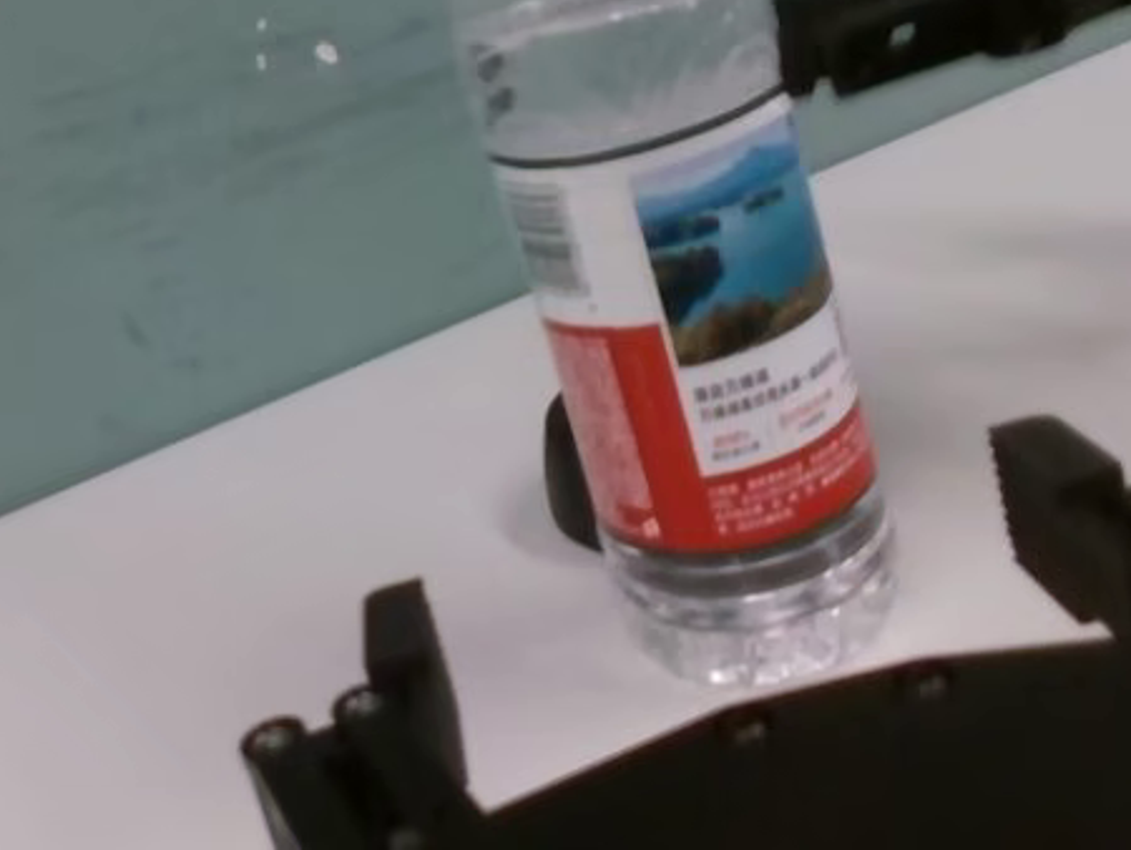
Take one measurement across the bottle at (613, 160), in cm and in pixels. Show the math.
Real size: about 5.9 cm
Edges: (500, 187), (789, 120)
Apparent size = sqrt((789 - 500)^2 + (187 - 120)^2) = 297 px
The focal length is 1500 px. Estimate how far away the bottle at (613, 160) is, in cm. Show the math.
Depth = focal length * real size / apparent size = 1500 * 5.9 / 297 = 29.8 cm
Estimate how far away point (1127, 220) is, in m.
0.529
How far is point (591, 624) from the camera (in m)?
0.377
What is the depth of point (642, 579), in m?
0.334
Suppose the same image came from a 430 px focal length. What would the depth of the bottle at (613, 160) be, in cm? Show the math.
Depth = focal length * real size / apparent size = 430 * 5.9 / 297 = 8.5 cm
